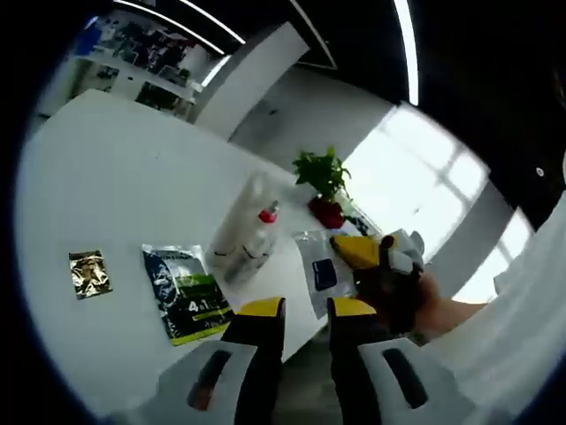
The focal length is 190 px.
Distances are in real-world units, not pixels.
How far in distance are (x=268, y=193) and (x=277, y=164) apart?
2769 millimetres

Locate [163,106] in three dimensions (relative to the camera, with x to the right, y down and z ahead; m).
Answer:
(-2.084, -1.680, 1.861)

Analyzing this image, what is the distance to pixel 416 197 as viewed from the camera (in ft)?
6.538

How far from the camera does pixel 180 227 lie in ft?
1.015

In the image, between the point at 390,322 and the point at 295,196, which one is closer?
the point at 390,322

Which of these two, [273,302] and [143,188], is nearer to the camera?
[273,302]

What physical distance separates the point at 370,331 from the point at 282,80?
13.264ft

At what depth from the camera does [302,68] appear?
2836mm

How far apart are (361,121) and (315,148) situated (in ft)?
2.622

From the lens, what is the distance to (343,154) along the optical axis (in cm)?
244.5

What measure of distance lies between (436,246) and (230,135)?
11.138 ft

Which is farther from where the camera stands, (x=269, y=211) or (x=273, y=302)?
(x=269, y=211)

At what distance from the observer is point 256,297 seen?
0.318 m

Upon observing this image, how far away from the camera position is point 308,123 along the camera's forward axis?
268.9 centimetres

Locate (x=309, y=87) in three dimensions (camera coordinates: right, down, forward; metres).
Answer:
(0.137, -2.321, 2.739)

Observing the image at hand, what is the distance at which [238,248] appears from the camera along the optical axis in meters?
0.295

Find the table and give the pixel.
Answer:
[106,178]

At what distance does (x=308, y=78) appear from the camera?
276.5 cm
